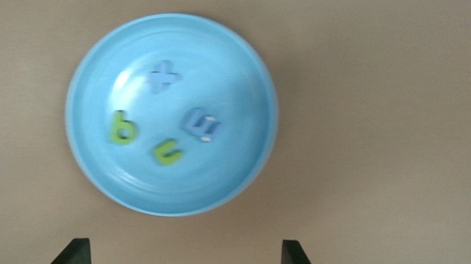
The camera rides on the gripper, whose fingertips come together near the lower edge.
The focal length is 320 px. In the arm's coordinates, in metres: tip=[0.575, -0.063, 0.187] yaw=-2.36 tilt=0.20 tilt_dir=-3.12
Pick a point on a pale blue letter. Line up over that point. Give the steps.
Pale blue letter: at (200, 123)
Spot straight below the gripper: (171, 158)
Error right in the picture ≈ 0.032 m
Error up in the picture ≈ 0.034 m
Picture right, in the arm's axes = (cos(yaw), sin(yaw)) = (cos(-2.36), sin(-2.36)) = (-0.710, -0.704)
Picture up, in the arm's axes = (-sin(yaw), cos(yaw)) = (0.704, -0.710)
Move = error right · picture right + error up · picture up = 0.032 · (-0.710, -0.704) + 0.034 · (0.704, -0.710) = (0.001, -0.047) m
Goal = tip + move = (0.575, -0.063) + (0.001, -0.047) = (0.576, -0.110) m
Length of the move = √(0.001² + (-0.047)²) = 0.047 m
Lined up before the move (within 0.02 m)? 0.047 ≥ 0.02, so no
